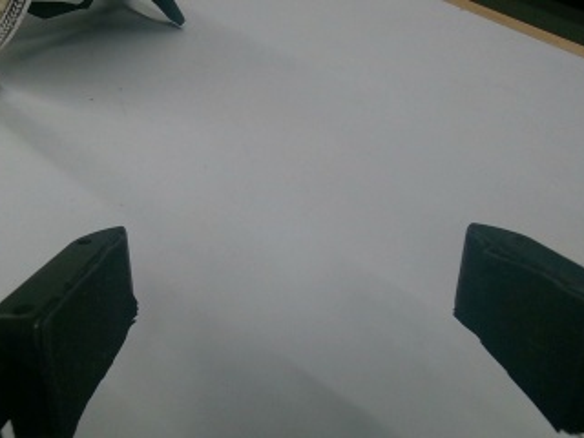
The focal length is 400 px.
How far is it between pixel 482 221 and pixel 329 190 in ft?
0.245

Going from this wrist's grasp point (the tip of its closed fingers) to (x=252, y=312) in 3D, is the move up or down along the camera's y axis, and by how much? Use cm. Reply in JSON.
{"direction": "down", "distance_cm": 2.6}

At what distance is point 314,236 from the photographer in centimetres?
16.3

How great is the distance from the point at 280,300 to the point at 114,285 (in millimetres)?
70

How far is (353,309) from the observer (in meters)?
0.146

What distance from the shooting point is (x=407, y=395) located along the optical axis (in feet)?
0.429

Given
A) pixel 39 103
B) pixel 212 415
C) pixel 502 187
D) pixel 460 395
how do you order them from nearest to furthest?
pixel 212 415 < pixel 460 395 < pixel 39 103 < pixel 502 187

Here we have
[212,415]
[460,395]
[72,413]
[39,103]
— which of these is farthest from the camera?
[39,103]

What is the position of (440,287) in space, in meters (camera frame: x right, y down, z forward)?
(0.059, 0.027, 0.162)

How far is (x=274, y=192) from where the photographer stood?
173 mm

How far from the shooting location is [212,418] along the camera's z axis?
0.112 meters

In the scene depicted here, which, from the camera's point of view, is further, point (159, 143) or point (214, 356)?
point (159, 143)

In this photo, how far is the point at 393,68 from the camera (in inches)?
10.66

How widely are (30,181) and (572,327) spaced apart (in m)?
0.170

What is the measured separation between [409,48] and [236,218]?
21.5 centimetres

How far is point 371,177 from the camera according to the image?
0.195 metres

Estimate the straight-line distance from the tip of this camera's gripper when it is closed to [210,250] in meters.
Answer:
0.045

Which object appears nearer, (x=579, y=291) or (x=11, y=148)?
(x=579, y=291)

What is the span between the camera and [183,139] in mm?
180

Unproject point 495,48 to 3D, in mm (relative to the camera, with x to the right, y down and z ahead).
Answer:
(163, -138, 332)

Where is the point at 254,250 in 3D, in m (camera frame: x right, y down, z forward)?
(-0.014, 0.012, 0.151)

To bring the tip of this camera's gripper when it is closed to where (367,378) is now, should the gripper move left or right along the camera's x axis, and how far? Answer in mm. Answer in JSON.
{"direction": "right", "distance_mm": 25}

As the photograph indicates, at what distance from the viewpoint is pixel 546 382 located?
0.244 feet

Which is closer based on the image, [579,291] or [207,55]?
[579,291]

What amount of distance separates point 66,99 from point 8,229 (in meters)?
0.078

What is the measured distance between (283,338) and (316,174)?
83mm

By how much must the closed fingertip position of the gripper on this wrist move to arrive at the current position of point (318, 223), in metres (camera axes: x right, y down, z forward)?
(0.011, -0.005, 0.055)
